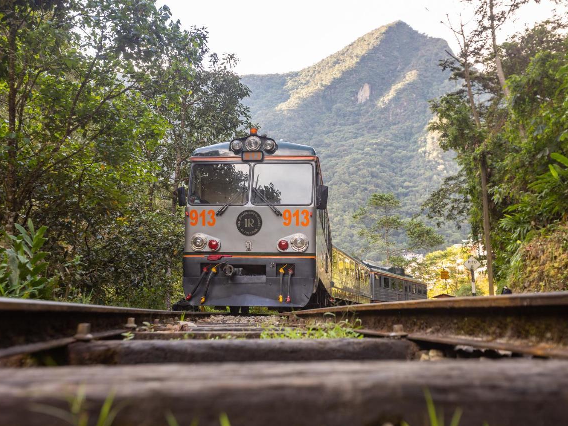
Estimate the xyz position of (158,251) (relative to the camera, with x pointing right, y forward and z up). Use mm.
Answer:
(-3057, 11794, -934)

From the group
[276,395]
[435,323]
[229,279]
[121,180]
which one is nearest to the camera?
[276,395]

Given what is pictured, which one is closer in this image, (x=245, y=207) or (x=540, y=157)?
(x=245, y=207)

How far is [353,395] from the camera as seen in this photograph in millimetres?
1020

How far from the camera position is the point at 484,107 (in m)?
28.6

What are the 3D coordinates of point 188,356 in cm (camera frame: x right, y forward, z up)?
(-43, 220, -65)

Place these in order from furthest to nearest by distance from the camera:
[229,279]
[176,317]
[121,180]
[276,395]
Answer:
1. [121,180]
2. [229,279]
3. [176,317]
4. [276,395]

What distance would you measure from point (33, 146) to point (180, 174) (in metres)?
8.29

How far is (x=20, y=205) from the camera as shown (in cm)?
818

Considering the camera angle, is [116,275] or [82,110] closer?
[82,110]

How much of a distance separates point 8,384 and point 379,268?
1938cm

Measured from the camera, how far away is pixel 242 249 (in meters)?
8.21

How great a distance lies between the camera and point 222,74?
18.9 m

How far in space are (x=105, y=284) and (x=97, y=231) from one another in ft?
3.75

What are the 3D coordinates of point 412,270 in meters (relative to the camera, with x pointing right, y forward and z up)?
(15.12, 57.76, -6.75)

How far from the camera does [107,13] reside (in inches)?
342

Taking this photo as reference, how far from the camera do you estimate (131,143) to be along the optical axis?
9157 mm

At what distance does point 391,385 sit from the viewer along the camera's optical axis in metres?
1.05

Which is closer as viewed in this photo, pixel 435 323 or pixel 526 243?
pixel 435 323

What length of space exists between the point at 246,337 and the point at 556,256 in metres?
8.07

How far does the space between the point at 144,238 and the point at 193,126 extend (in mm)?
6706

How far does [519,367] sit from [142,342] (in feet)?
5.32

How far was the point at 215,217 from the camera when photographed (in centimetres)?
845
